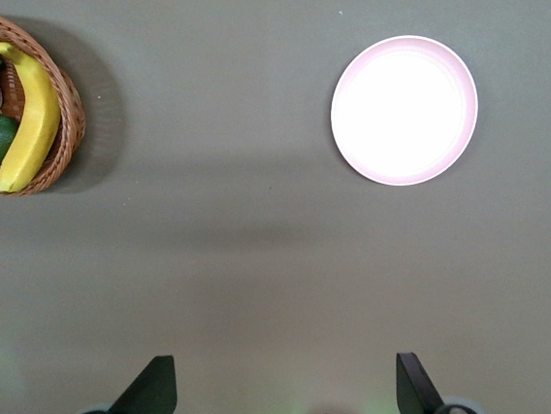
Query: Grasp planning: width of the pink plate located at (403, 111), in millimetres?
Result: Roughly 198 millimetres
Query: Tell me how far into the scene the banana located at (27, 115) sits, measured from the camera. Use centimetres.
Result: Roughly 51.7 centimetres
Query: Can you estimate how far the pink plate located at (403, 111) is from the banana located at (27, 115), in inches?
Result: Roughly 20.6 inches
